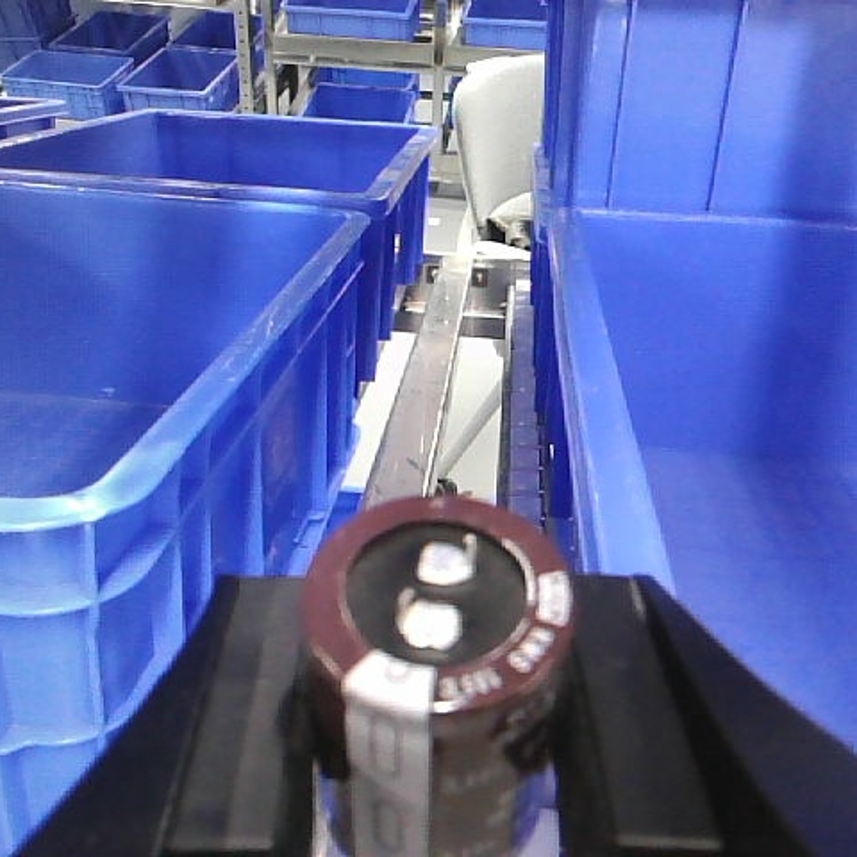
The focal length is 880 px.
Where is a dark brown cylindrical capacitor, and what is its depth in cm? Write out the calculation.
Location: (440, 597)
Opposite edges: (309, 676), (561, 676)
Apparent size = 561 − 309 = 252 px
True size ≈ 2.5 cm
Depth = focal length × true size ÷ apparent size = 880 × 2.5 ÷ 252 = 8.7 cm
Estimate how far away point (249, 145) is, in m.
0.983
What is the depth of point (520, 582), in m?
0.096
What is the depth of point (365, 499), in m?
0.524
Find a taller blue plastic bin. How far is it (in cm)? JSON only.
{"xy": [202, 150], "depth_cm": 98.9}
